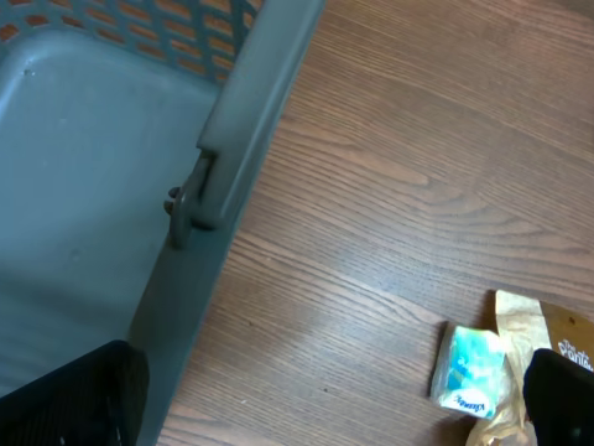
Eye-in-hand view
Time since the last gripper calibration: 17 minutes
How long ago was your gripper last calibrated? My gripper was last calibrated 17 minutes ago.
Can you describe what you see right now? I see part of a blue-grey plastic basket on a brown wood-grain surface, with a small blue-and-white packet and a brown and cream wrapper at the lower right, and dark gripper fingers at the edges.
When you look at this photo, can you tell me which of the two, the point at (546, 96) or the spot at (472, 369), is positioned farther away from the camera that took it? the point at (546, 96)
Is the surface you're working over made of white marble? No, the surface is brown with a wood grain pattern.
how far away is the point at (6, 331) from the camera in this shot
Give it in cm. 33.8 centimeters
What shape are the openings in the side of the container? Roughly diamond-shaped
